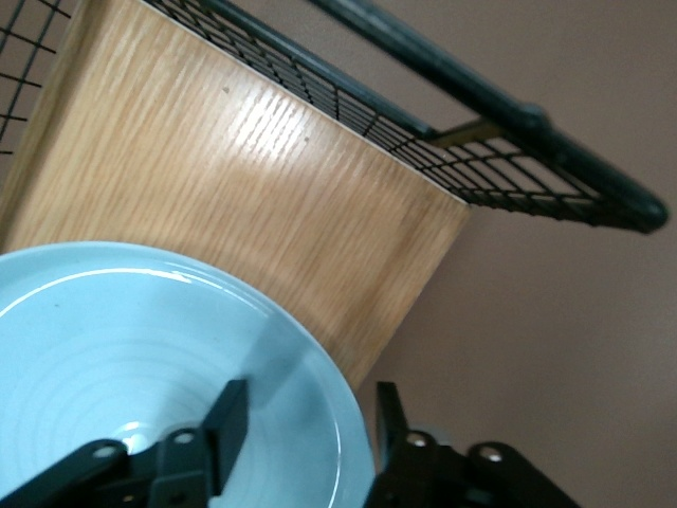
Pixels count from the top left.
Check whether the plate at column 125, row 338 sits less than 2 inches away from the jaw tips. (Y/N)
N
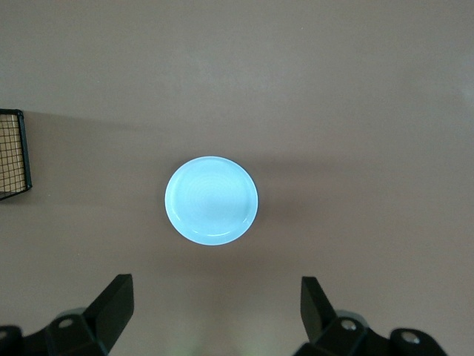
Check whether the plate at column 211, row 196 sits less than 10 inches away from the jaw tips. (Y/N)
N
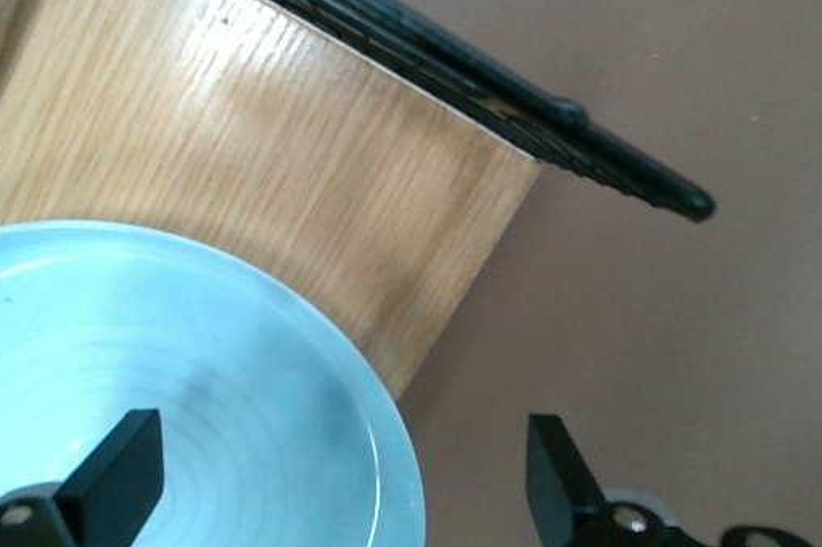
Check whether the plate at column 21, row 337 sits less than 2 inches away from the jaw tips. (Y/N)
N
